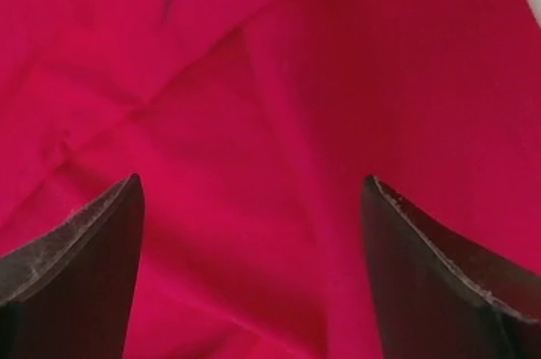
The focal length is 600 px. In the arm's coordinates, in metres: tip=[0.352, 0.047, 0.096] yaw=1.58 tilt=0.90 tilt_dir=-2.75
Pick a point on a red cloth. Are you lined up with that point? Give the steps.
Red cloth: pixel (252, 3)
Going straight down, the gripper lands at: (330, 160)
Offset right in the image ≈ -0.029 m
Offset up in the image ≈ 0.056 m
Image right, in the arm's axes = (cos(yaw), sin(yaw)) = (cos(1.58), sin(1.58)) = (-0.009, 1.000)
Image up, in the arm's axes = (-sin(yaw), cos(yaw)) = (-1.000, -0.009)
Move = offset right × image right + offset up × image up = -0.029 × (-0.009, 1.000) + 0.056 × (-1.000, -0.009) = (-0.056, -0.030) m
New position = tip + move = (0.352, 0.047) + (-0.056, -0.030) = (0.296, 0.017) m
Distance to move = √((-0.056)² + (-0.030)²) = 0.064 m
Lined up (within 0.02 m)? 0.064 ≥ 0.02, so no
